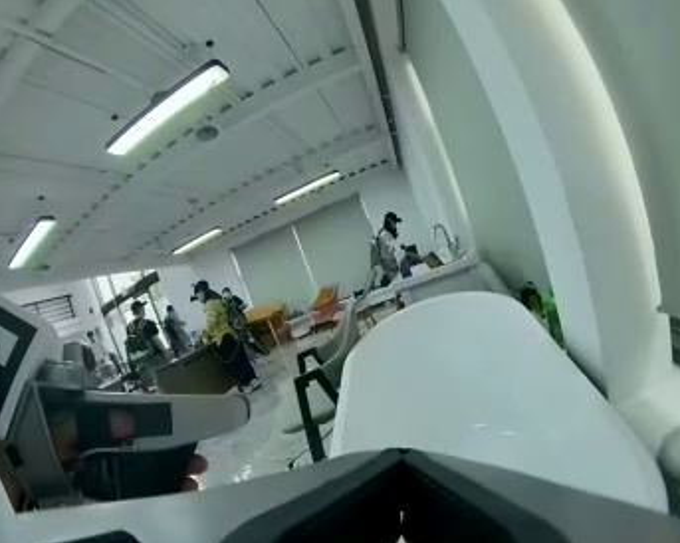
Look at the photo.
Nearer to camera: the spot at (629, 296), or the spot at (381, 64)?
the spot at (629, 296)
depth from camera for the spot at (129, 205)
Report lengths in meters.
3.46 meters
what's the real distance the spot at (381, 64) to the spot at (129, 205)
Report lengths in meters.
3.24 meters
